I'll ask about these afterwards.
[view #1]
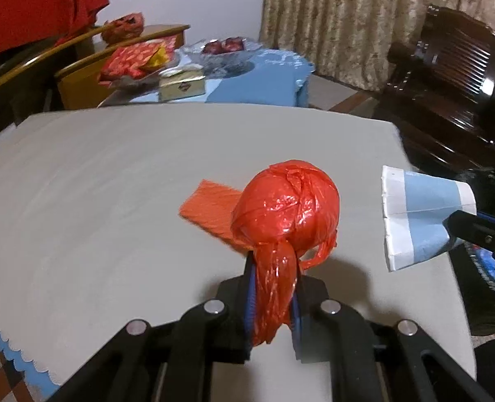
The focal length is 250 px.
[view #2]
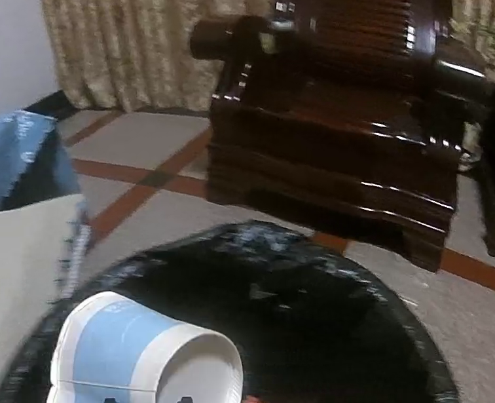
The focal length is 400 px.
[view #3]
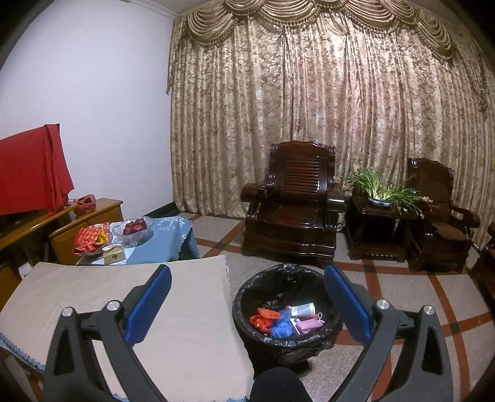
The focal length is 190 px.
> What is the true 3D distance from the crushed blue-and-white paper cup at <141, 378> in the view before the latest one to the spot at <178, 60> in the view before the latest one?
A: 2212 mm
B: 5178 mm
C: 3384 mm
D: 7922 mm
A: 2212 mm
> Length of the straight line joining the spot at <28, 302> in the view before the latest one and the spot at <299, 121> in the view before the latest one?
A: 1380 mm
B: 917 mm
B: 917 mm
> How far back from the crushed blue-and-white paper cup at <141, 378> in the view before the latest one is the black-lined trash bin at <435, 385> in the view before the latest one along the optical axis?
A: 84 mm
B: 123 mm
B: 123 mm
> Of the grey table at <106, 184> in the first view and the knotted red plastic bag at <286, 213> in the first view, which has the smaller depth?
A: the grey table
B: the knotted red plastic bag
B: the knotted red plastic bag
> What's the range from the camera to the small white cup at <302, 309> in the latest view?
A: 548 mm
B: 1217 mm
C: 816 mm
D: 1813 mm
A: 548 mm
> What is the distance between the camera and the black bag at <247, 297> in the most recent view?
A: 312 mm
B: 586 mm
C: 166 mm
B: 586 mm
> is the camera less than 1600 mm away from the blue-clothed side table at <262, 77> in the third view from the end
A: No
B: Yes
B: Yes
